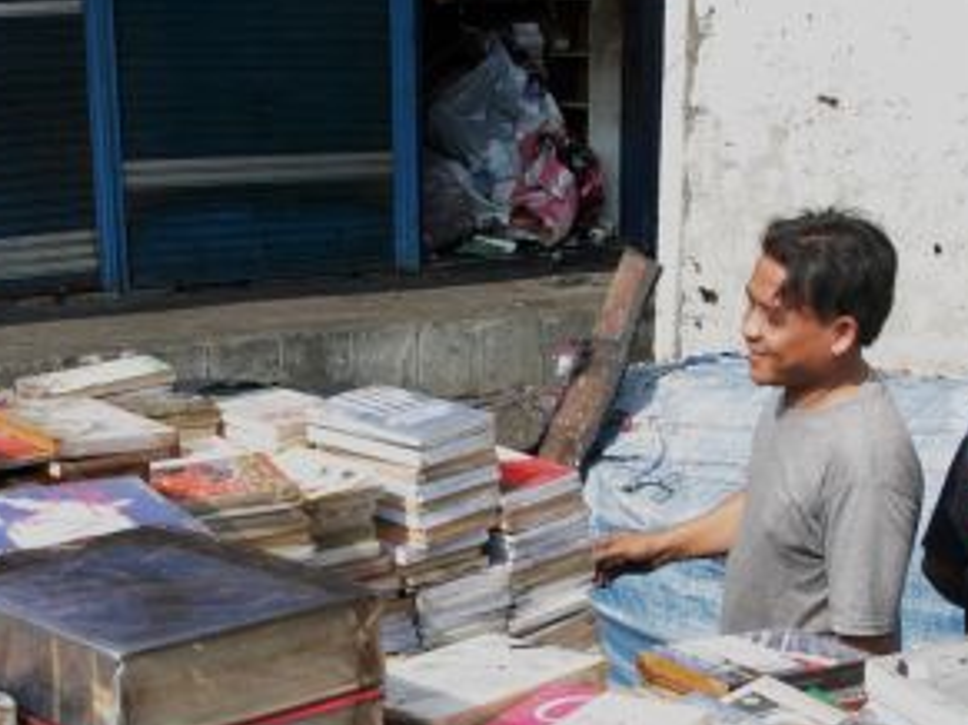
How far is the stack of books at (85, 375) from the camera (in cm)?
423.8
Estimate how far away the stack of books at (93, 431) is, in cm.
356.8
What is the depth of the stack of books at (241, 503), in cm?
336.8
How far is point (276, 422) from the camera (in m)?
4.07
